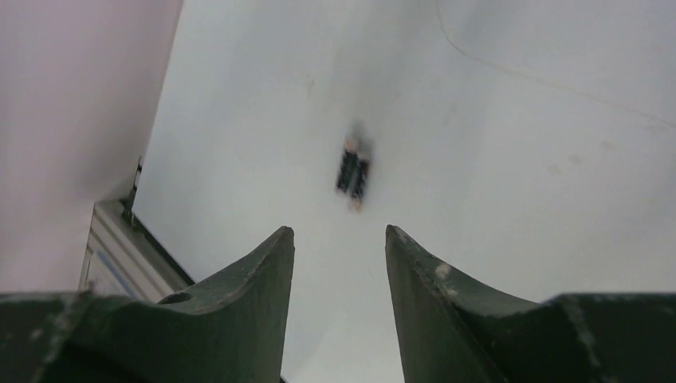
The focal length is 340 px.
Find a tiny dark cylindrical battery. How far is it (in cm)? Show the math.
Position in the image: (348, 163)
Edges: (342, 192), (354, 138)
Span in the image = √((354 - 342)² + (192 - 138)²) = 55 px
Physical span ≈ 4.0 cm
Distance from the camera = focal length · physical span / span in the image = 340 · 4.0 / 55 = 24.7 cm
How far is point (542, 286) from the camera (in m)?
0.19
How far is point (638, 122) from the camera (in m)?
0.17
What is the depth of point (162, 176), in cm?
37.4
